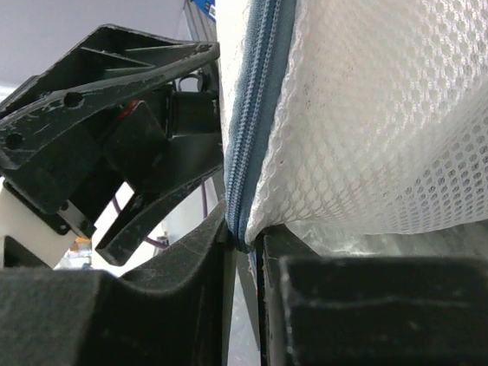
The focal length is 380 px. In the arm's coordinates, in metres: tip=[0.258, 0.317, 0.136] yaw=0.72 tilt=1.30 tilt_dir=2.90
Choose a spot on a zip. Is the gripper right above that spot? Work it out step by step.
Zip: pixel (244, 164)
Going straight down, the gripper lands at: (461, 194)
Error right in the picture ≈ 0.054 m, after correcting for the viewing angle (in raw pixels, the point is left of the landing spot)
Error up in the picture ≈ 0.014 m
Picture right, in the arm's axes = (cos(yaw), sin(yaw)) = (cos(0.72), sin(0.72)) = (0.752, 0.659)
Picture up, in the arm's axes = (-sin(yaw), cos(yaw)) = (-0.659, 0.752)
Move = error right × picture right + error up × picture up = 0.054 × (0.752, 0.659) + 0.014 × (-0.659, 0.752) = (0.031, 0.046) m
Target = tip + move = (0.258, 0.317) + (0.031, 0.046) = (0.289, 0.363) m
Distance to move = √(0.031² + 0.046²) = 0.055 m
Lined up (within 0.02 m)? 0.055 ≥ 0.02, so no
